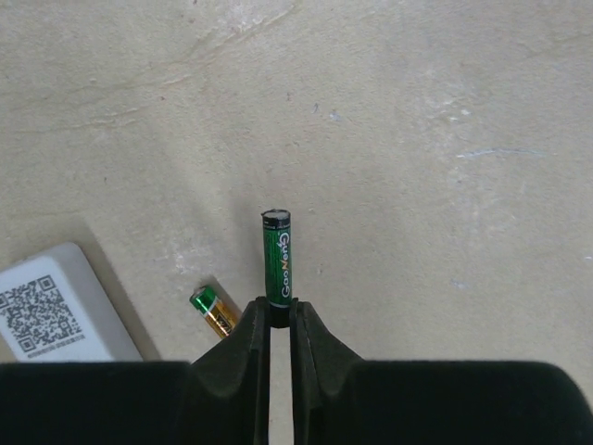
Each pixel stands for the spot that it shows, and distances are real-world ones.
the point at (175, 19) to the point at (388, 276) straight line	132 mm.
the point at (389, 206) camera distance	168 mm.
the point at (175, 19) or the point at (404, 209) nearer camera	The point at (175, 19).
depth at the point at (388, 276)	175 mm.
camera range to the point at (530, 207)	172 mm.
